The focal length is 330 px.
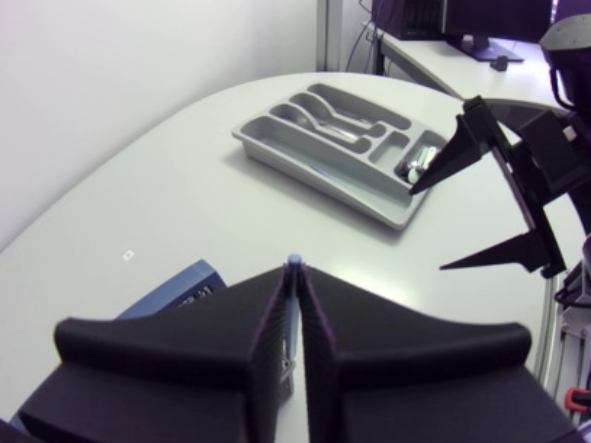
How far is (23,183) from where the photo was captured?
0.494 m

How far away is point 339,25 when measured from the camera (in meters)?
0.830

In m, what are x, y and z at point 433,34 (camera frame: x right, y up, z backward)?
(0.594, 0.781, -1.145)

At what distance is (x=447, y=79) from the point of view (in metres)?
0.901

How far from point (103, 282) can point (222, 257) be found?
197mm

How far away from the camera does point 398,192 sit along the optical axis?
1.753ft

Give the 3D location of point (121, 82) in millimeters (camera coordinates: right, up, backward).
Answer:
(-390, 301, -610)

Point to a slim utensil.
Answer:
(295, 260)

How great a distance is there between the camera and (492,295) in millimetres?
415

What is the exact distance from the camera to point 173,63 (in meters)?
0.710

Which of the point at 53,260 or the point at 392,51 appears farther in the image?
the point at 392,51

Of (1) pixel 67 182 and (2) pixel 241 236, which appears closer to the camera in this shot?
(2) pixel 241 236

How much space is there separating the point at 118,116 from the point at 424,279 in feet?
2.297

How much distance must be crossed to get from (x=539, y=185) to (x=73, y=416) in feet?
0.878

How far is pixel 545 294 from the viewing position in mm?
403

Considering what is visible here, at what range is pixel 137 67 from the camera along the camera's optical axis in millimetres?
626

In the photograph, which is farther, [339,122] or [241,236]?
[339,122]

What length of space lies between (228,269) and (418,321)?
432 mm
